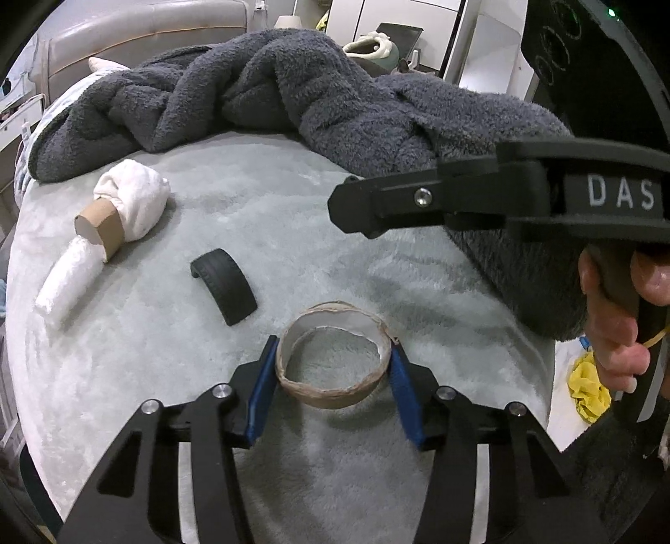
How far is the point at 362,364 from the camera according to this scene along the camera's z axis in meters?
0.12

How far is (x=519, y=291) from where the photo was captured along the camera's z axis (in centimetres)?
15.1

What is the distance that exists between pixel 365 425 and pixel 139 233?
188 millimetres

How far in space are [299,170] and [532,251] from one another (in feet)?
0.73

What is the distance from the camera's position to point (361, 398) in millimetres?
98

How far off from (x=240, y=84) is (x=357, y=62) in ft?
1.58

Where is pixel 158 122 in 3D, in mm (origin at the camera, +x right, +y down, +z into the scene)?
(-233, -207, 239)

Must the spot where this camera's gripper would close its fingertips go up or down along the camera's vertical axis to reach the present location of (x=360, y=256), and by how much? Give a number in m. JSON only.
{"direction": "up", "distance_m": 0.049}

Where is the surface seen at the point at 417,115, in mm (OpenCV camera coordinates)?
(85, -162, 211)

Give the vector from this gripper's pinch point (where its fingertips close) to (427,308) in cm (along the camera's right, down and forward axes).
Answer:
(6.0, -1.5, 2.3)

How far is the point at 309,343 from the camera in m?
0.13

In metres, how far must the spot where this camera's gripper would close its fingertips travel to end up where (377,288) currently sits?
0.05

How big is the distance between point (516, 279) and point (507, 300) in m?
0.02

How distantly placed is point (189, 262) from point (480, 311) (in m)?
0.20

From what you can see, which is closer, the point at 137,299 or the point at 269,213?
the point at 137,299

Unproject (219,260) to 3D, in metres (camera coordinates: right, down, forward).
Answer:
(-0.061, -0.009, 0.130)

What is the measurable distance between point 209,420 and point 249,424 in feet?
0.04

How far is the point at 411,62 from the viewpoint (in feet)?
4.01

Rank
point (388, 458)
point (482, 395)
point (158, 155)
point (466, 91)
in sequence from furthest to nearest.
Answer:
point (158, 155), point (466, 91), point (482, 395), point (388, 458)

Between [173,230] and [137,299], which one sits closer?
[137,299]

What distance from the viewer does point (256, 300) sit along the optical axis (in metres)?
0.14

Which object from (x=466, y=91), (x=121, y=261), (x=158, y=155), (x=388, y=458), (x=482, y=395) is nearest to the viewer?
(x=388, y=458)

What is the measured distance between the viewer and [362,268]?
168 mm

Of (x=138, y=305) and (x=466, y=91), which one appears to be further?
(x=466, y=91)

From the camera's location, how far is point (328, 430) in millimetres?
100

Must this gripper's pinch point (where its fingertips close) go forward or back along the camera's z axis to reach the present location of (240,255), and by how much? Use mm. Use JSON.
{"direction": "forward", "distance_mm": 29}

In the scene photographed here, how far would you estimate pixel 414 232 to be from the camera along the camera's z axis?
0.20m
